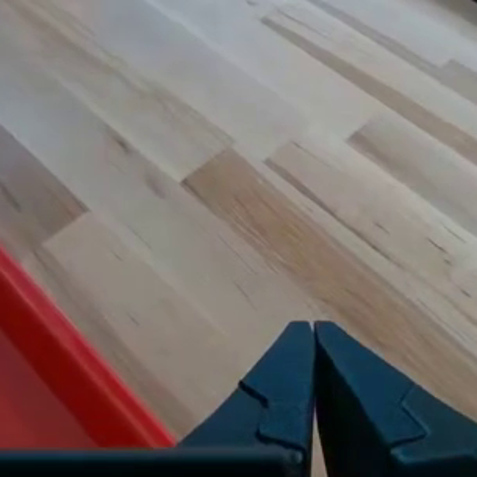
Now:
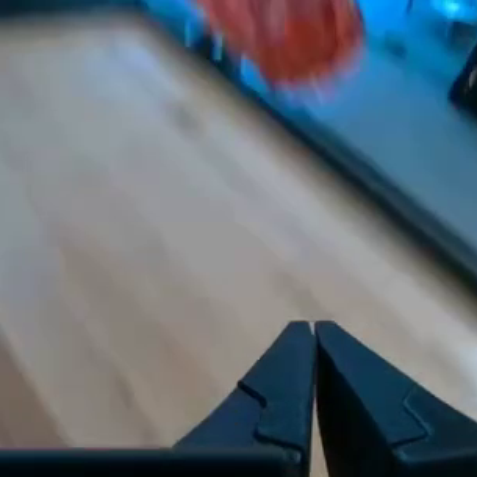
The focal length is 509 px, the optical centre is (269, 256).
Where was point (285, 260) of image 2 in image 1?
[277, 4]
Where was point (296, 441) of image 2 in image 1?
on the gripper
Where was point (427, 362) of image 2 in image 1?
[448, 79]
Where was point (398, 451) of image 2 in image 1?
on the gripper
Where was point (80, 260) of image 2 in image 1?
[55, 36]
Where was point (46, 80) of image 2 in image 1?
out of view
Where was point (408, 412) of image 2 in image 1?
on the gripper
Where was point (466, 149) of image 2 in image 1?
out of view
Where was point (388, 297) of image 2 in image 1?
[399, 24]
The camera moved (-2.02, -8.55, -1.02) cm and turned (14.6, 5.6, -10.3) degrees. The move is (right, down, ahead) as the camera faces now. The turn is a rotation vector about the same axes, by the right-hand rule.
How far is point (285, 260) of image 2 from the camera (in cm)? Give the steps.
Same point in image 1: (277, 4)
Lens distortion: small
Without the rotation = (277, 4) rotated by (-14.6, -5.6, 10.3) degrees = (259, 150)
Disparity in y = 150 − 260 = -110 px
Pixels from centre = 150 − 256 = -106 px
Depth = (focal length × move down − pixels from centre × move ahead) ÷ disparity = (509 × (-8.55) − (-106) × (-1.02)) ÷ (-110) = (-4351.95 − 108.12) ÷ (-110) = -4460.07 ÷ (-110) = 40.5 cm
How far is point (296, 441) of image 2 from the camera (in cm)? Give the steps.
Same point in image 1: it moves with the camera, so can't triangulate
Estimated depth ≈ 5.9 cm
